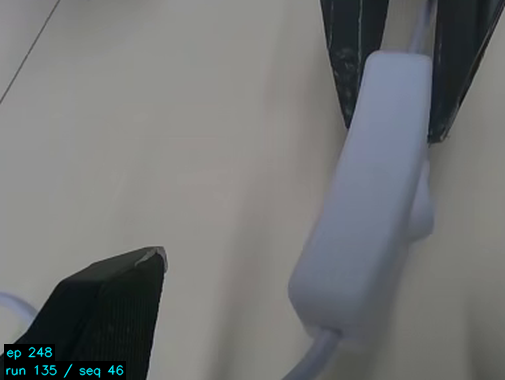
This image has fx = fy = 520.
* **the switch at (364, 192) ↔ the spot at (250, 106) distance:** 146 mm.
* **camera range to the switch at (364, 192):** 92 mm.
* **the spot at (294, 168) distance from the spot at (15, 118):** 186 mm.
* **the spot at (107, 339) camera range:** 76 mm.
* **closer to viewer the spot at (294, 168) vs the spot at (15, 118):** The spot at (294, 168).
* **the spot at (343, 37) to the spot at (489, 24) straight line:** 31 mm.
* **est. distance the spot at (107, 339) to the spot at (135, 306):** 11 mm.
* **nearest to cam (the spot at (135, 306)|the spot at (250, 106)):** The spot at (135, 306).
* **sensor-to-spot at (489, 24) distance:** 106 mm.
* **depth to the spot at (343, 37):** 116 mm.
